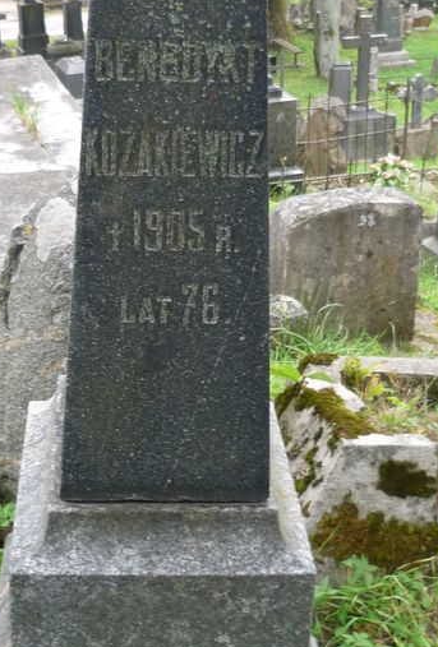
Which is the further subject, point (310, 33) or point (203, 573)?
point (310, 33)

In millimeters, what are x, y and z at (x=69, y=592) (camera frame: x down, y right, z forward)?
(587, -326, 2459)

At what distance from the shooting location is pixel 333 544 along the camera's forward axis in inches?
138

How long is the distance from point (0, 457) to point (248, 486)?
1.55 meters

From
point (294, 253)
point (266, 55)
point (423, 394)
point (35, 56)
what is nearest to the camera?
point (266, 55)

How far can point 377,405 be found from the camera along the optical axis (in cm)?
431

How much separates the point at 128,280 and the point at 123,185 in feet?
0.68

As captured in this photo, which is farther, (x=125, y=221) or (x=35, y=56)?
(x=35, y=56)

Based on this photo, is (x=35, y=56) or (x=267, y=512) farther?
(x=35, y=56)

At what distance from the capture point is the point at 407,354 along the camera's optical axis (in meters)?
6.93

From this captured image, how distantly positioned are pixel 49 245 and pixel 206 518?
1518 millimetres

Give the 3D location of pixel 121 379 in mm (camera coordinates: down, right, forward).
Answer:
(124, -215, 2496)

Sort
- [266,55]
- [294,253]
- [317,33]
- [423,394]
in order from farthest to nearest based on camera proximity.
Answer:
[317,33] > [294,253] > [423,394] > [266,55]

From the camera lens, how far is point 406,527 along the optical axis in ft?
11.6

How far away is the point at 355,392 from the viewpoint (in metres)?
4.33

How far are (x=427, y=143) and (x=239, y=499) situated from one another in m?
13.1

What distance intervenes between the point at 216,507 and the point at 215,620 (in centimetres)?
25

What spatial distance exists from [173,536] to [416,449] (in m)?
1.18

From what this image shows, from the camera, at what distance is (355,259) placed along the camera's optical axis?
6.85m

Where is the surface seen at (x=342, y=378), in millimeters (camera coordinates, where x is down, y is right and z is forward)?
(210, 474, 4378)

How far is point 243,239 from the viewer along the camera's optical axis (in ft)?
7.97

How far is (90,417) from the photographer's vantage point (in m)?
2.51

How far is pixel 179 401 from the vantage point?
8.24ft
